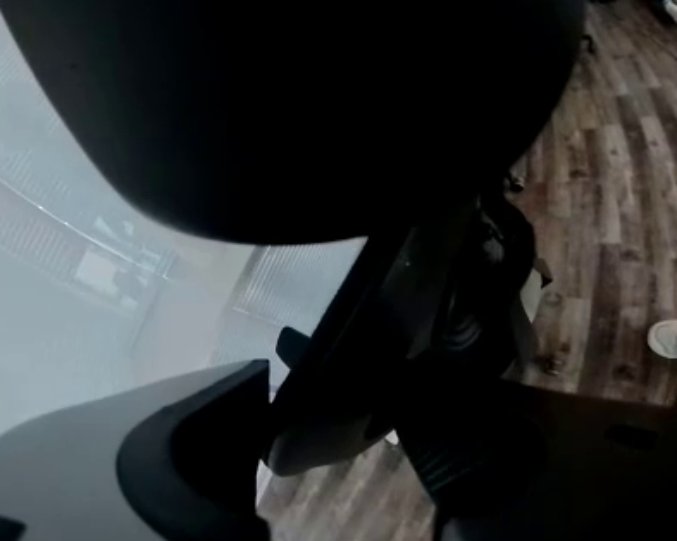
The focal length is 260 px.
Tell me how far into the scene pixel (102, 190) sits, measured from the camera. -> about 66.1 cm
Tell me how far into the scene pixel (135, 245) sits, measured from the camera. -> about 76.2 cm
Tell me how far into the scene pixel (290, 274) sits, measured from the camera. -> about 114.1 cm
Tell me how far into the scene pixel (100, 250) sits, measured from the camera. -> about 68.8 cm
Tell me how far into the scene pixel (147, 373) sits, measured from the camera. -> about 83.0 cm
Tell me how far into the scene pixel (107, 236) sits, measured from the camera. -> about 69.8 cm
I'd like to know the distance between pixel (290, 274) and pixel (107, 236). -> about 72.6 cm
